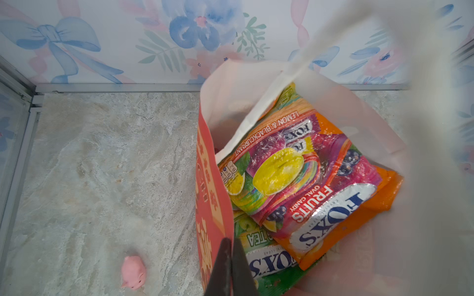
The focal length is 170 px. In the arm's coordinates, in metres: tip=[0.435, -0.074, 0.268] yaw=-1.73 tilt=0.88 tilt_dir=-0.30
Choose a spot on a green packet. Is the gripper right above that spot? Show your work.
Green packet: pixel (275, 270)
Spot straight below the gripper: (209, 234)
Error right in the image ~ 0.060 m
Error up in the image ~ -0.029 m
Image right, in the arm's axes = (cos(yaw), sin(yaw)) = (cos(-1.73), sin(-1.73)) = (-0.159, -0.987)
Image up, in the arm's axes = (-sin(yaw), cos(yaw)) = (0.987, -0.159)
Move = error right * image right + error up * image up = 0.060 * (-0.159, -0.987) + (-0.029) * (0.987, -0.159) = (-0.038, -0.055) m
New position = tip + move = (0.435, -0.074) + (-0.038, -0.055) = (0.397, -0.129) m
Length of the move = sqrt((-0.038)**2 + (-0.055)**2) = 0.067 m
Lined up (within 0.02 m)? 0.067 >= 0.02, so no
